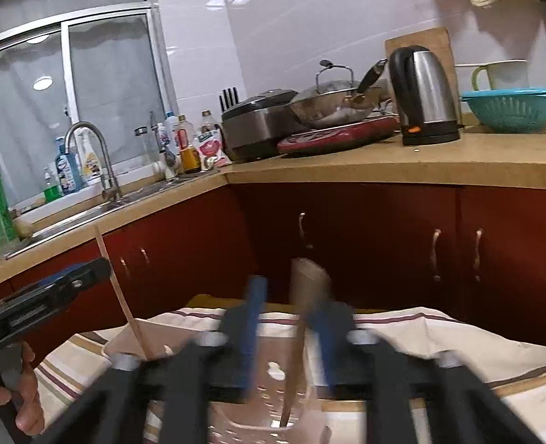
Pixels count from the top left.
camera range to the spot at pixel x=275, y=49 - 128 centimeters.
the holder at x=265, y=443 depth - 18 centimeters.
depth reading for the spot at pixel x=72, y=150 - 107 centimeters.
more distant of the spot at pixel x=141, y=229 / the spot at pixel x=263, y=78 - The spot at pixel x=263, y=78.
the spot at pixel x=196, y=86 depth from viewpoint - 140 centimeters.
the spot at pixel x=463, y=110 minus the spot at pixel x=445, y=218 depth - 32 centimeters.
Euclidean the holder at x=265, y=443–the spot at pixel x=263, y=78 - 158 centimeters.
